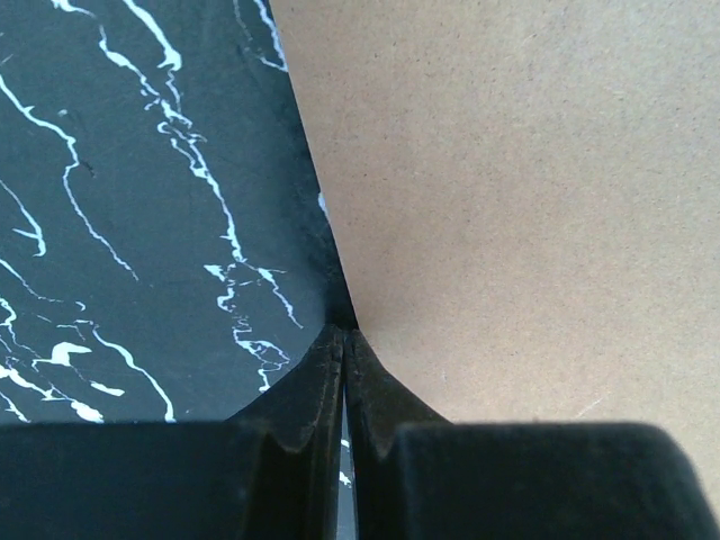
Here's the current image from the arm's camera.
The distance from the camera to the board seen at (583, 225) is 12.0 centimetres.
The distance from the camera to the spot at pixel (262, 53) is 9.5 centimetres.
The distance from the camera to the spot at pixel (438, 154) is 10.9 centimetres.
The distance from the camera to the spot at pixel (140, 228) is 12.2 centimetres.
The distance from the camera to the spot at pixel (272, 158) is 11.0 centimetres.
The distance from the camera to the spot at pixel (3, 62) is 9.6 centimetres.
